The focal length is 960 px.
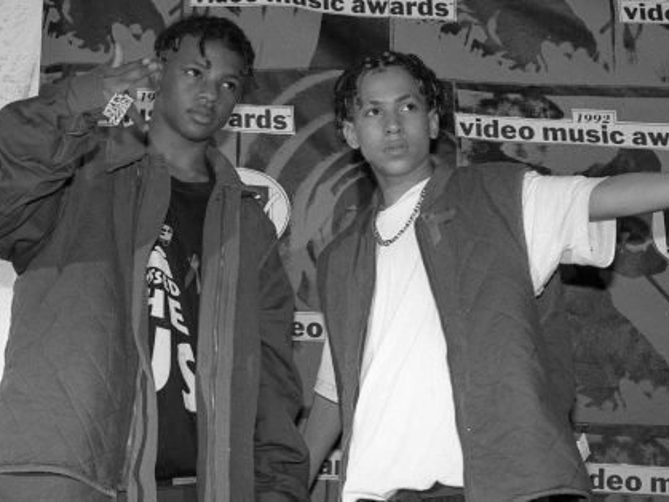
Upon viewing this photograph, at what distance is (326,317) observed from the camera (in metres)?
2.14

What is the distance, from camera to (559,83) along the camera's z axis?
9.44ft

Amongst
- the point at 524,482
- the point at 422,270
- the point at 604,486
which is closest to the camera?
the point at 524,482

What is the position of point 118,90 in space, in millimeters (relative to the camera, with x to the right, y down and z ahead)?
(-382, -285, 1679)

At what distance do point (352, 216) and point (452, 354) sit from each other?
0.99 m

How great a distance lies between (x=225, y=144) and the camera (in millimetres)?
2747

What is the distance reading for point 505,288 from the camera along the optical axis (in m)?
1.82

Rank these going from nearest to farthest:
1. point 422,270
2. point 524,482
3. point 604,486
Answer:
1. point 524,482
2. point 422,270
3. point 604,486

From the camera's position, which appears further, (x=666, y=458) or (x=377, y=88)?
(x=666, y=458)

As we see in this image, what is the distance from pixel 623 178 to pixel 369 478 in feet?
2.38

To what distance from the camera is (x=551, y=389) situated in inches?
70.2

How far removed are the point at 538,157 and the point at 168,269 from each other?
4.23 feet

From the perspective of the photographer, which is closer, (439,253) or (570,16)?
(439,253)

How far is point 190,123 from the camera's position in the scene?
2156 mm

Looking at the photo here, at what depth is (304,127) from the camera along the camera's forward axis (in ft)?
9.09

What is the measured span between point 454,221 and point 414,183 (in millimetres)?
234

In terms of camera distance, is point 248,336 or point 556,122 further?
point 556,122

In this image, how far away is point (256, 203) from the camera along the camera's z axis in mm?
2236

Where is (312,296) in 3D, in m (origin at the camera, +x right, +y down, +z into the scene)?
(-0.06, 0.13, 2.70)

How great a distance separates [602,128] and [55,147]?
1744 millimetres

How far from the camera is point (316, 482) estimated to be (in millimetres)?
2573

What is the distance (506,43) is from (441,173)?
0.97 metres

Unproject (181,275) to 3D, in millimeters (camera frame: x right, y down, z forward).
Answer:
(-327, 53, 2029)
